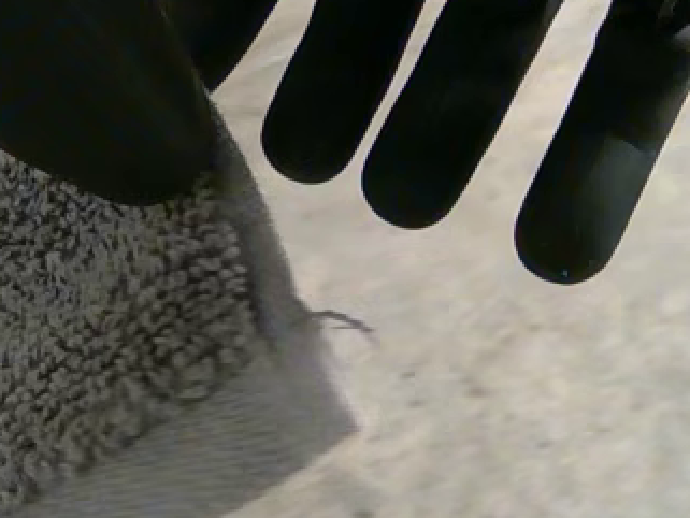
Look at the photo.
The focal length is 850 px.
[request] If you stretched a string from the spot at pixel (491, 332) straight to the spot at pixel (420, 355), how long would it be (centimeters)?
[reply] Somewhere around 6.0 centimeters.
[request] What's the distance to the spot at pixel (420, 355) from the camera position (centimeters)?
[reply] 60.8 centimeters.
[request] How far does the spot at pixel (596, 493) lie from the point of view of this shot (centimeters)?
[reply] About 60.5 centimeters from the camera.
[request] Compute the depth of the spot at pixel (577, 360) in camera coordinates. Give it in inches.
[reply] 25.1 inches.
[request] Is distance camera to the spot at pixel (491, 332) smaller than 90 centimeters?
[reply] yes
